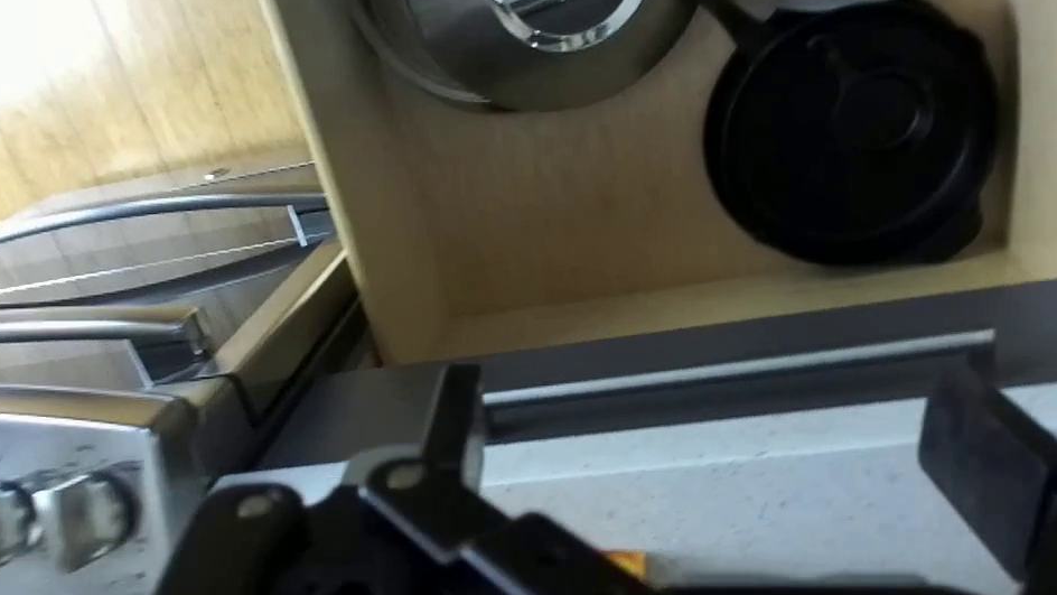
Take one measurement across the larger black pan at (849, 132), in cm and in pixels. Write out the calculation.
Real span ≈ 23.6 cm
Edge pixels: (786, 253), (838, 12)
Span in pixels = √((838 - 786)² + (253 - 12)²) = 247 px
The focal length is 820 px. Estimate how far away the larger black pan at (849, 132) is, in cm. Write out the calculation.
Distance from the camera = focal length · real span / span in pixels = 820 · 23.6 / 247 = 78.3 cm
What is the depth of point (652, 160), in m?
0.858
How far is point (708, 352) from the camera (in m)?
0.570
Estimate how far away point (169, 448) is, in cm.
51.8
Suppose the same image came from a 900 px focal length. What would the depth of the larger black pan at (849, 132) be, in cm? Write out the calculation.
Distance from the camera = focal length · real span / span in pixels = 900 · 23.6 / 247 = 86.0 cm
